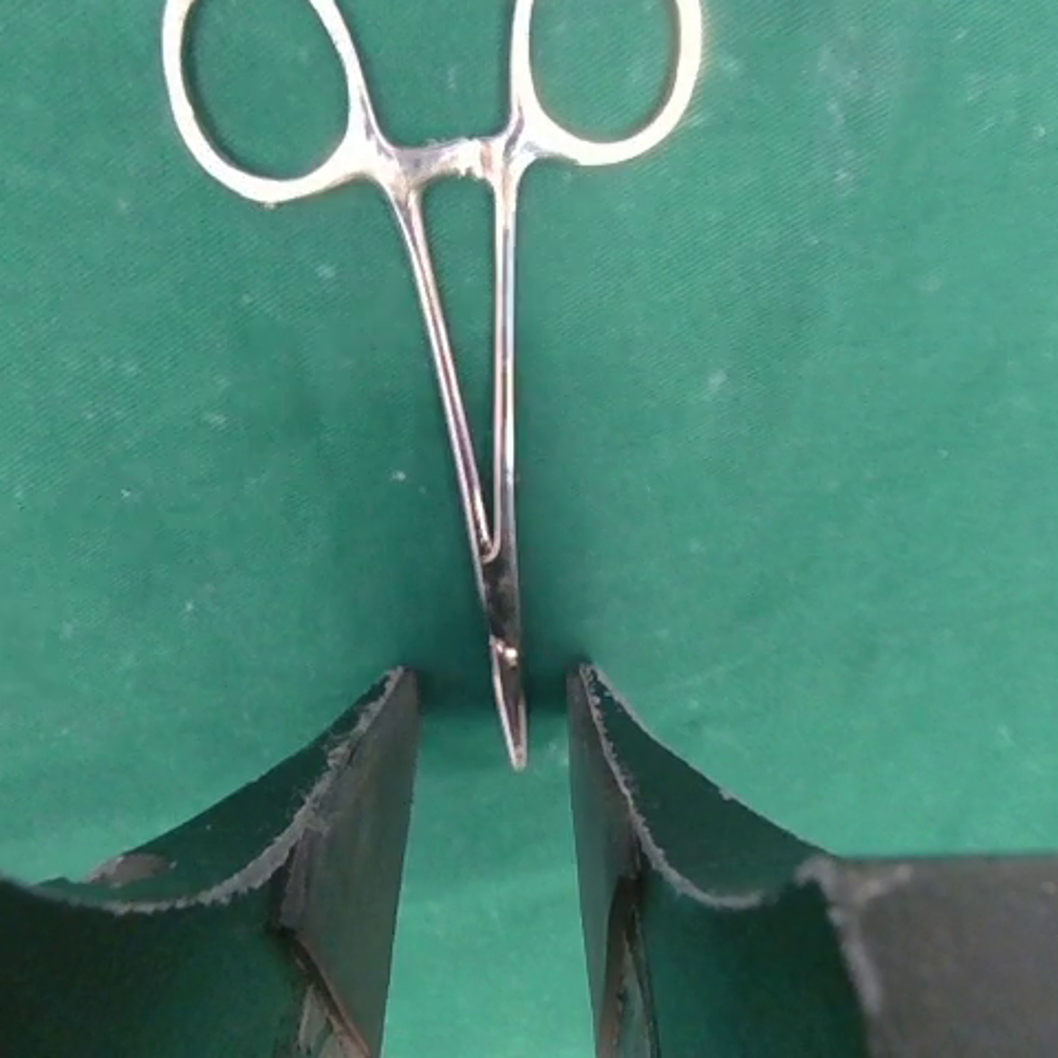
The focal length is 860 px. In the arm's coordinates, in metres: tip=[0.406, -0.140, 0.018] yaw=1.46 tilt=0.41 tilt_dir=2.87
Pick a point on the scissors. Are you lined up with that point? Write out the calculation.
Scissors: pixel (494, 554)
Spot straight below the gripper: (493, 678)
Offset right in the image ≈ 0.000 m
Offset up in the image ≈ 0.023 m
Image right, in the arm's axes = (cos(yaw), sin(yaw)) = (cos(1.46), sin(1.46)) = (0.111, 0.994)
Image up, in the arm's axes = (-sin(yaw), cos(yaw)) = (-0.994, 0.111)
Move = offset right * image right + offset up * image up = 0.000 * (0.111, 0.994) + 0.023 * (-0.994, 0.111) = (-0.023, 0.003) m
New position = tip + move = (0.406, -0.140) + (-0.023, 0.003) = (0.383, -0.137) m
Distance to move = sqrt((-0.023)^2 + 0.003^2) = 0.023 m
Lined up (within 0.02 m)? 0.023 >= 0.02, so no
